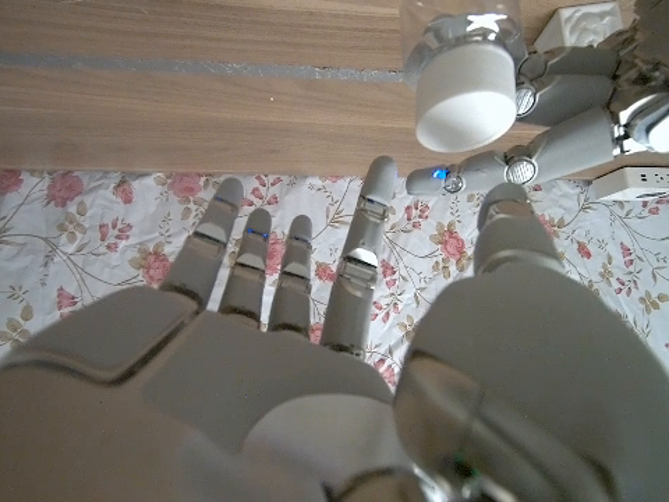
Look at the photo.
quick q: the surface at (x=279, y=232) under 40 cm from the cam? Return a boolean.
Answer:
false
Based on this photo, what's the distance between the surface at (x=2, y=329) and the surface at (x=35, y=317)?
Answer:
approx. 4.8 cm
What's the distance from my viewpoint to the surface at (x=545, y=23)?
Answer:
approx. 32.7 cm
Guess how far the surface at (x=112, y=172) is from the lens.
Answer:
approx. 54.2 cm
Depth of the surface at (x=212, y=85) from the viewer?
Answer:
approx. 36.8 cm
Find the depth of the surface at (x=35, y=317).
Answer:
approx. 48.2 cm
